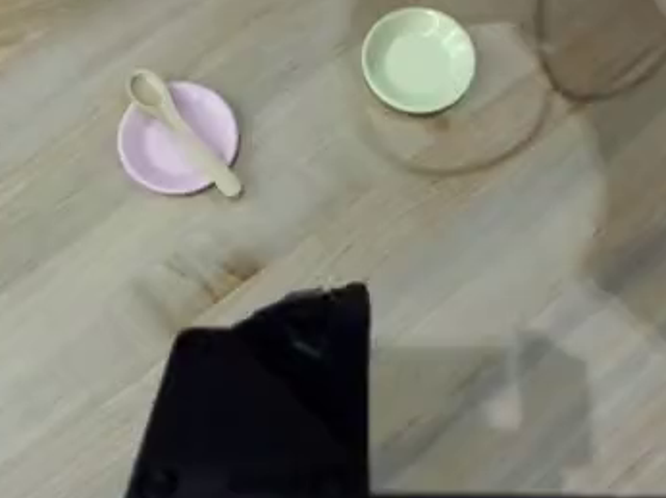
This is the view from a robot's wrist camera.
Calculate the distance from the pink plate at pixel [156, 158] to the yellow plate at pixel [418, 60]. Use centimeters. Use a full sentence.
In the real scene, the pink plate at pixel [156, 158] and the yellow plate at pixel [418, 60] are separated by 19.3cm, point to point.
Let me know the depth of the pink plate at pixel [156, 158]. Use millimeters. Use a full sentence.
The pink plate at pixel [156, 158] sits 471mm from the camera.
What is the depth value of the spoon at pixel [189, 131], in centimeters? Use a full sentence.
Looking through the camera, the spoon at pixel [189, 131] is about 47.2cm away.
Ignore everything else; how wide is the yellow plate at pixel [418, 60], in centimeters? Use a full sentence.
The real width of the yellow plate at pixel [418, 60] is roughly 8.1cm.
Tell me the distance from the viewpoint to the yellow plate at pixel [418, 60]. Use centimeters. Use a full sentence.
Measured from the camera, the yellow plate at pixel [418, 60] is 49.5cm away.
